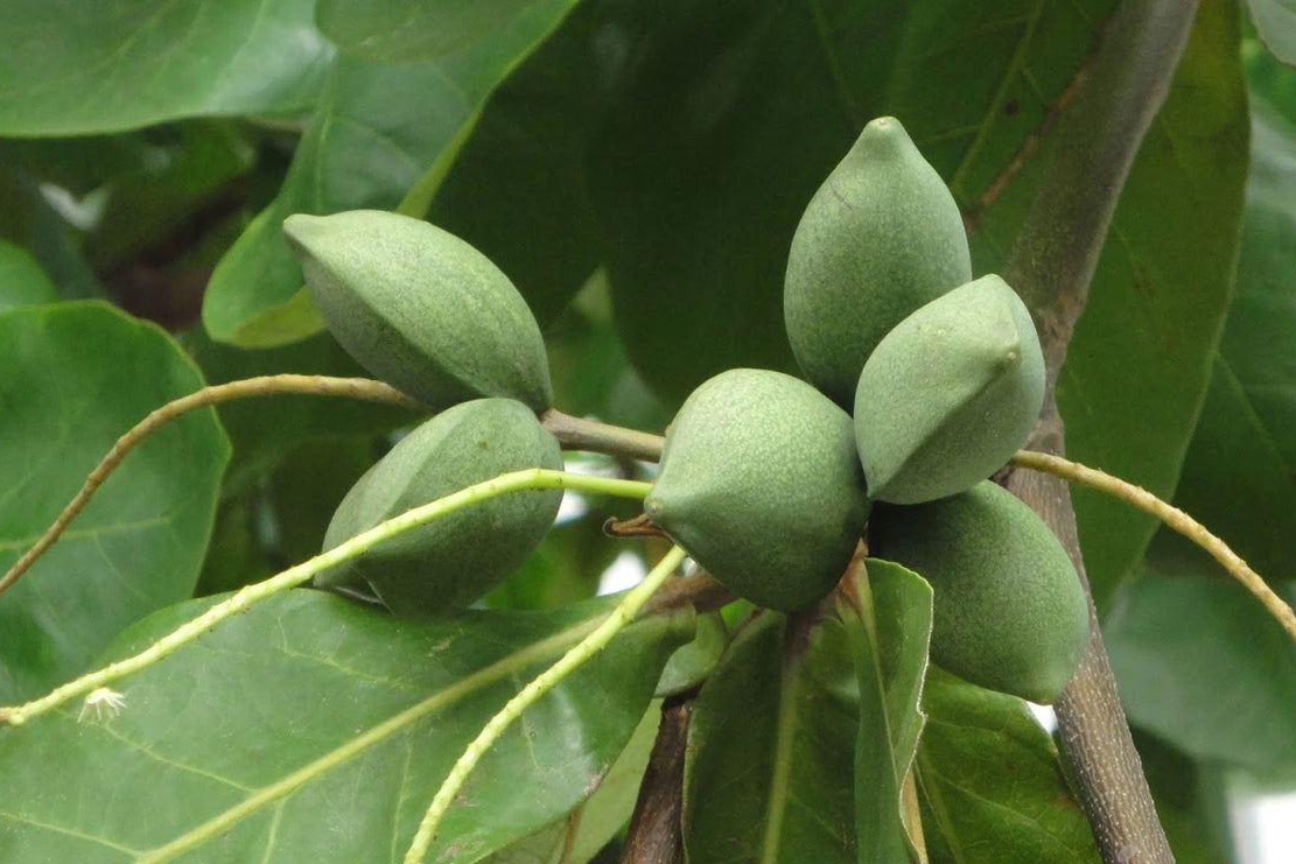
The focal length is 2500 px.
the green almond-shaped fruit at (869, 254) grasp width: 1.2 inches
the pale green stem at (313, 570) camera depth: 17.6 inches
